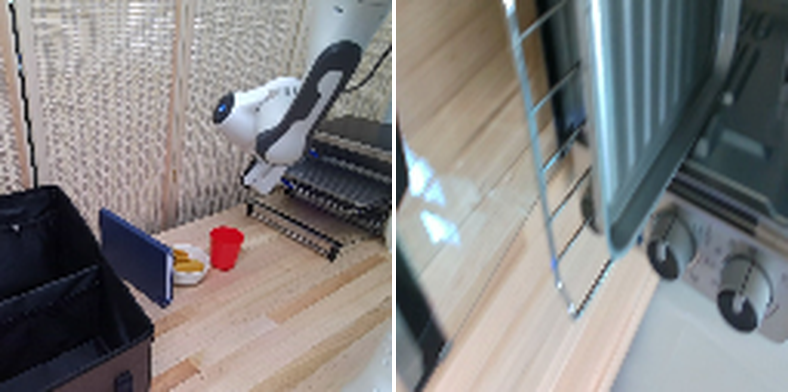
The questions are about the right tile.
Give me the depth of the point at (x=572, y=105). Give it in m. 0.317 meters.
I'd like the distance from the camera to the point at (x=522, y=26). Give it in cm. 27.4 centimeters.
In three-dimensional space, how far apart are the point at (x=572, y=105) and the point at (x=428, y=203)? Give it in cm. 12.9 centimeters.
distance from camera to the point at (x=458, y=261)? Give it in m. 0.279 meters.
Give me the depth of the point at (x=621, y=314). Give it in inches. 23.5 inches.
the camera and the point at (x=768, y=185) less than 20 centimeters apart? No.
